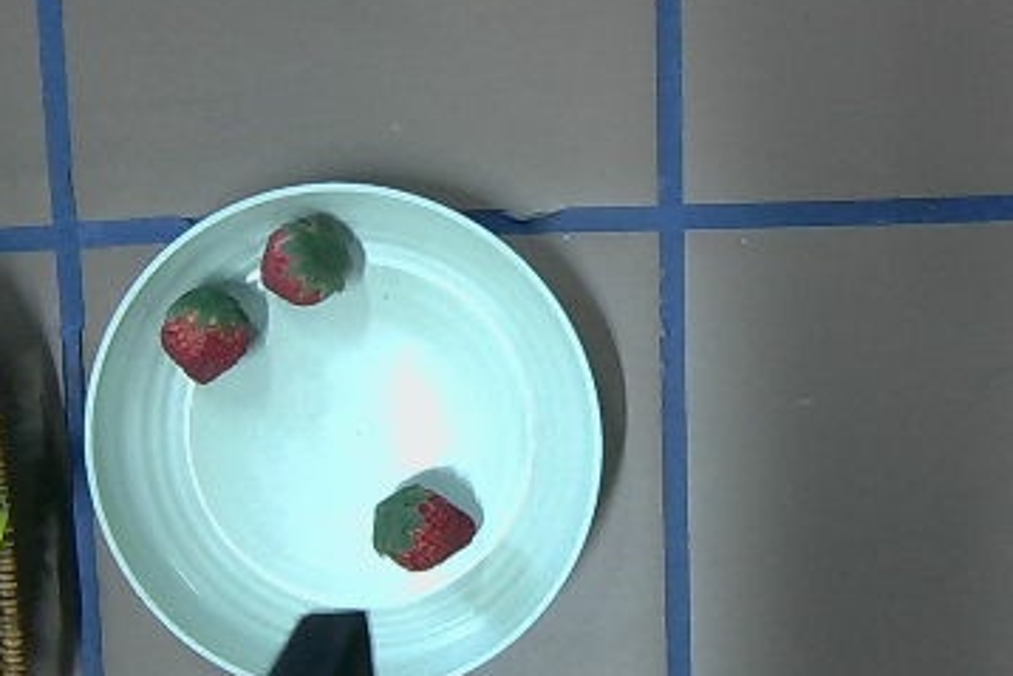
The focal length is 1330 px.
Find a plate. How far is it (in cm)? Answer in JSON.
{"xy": [440, 371], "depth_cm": 51.0}
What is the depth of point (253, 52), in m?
0.509
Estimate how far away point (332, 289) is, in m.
0.491
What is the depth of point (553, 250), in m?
0.511
